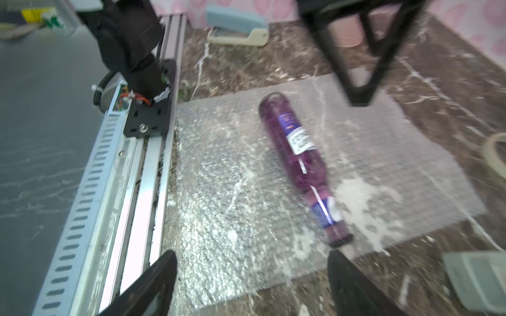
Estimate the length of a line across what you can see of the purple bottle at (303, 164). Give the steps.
Real size ≈ 21.2 cm
Edges: (266, 96), (346, 243)
Size in the image = sqrt((346 - 266)^2 + (243 - 96)^2) = 167 px
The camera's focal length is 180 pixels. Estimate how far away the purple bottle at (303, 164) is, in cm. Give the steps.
Depth = focal length * real size / size in the image = 180 * 21.2 / 167 = 22.9 cm
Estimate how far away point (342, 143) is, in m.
0.29
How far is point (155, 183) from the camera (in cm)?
26.7
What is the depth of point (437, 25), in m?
0.48
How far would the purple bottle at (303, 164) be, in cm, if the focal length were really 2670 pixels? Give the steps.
Depth = focal length * real size / size in the image = 2670 * 21.2 / 167 = 338.9 cm
